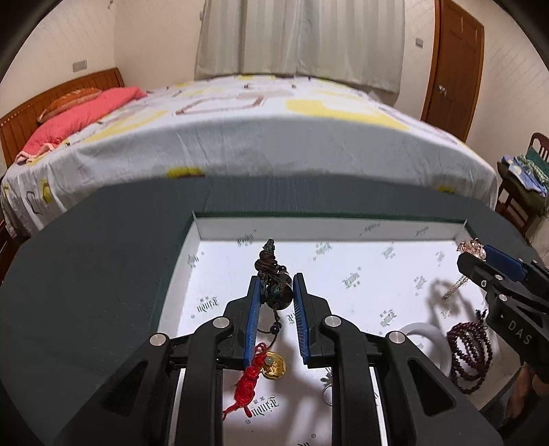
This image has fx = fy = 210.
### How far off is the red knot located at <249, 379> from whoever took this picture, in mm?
109 mm

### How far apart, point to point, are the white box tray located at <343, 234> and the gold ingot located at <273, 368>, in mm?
141 mm

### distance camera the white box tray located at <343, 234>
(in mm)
206 mm

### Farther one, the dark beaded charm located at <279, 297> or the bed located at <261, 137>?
the bed

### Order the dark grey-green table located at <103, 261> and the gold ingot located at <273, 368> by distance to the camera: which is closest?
the gold ingot

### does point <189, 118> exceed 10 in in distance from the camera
yes

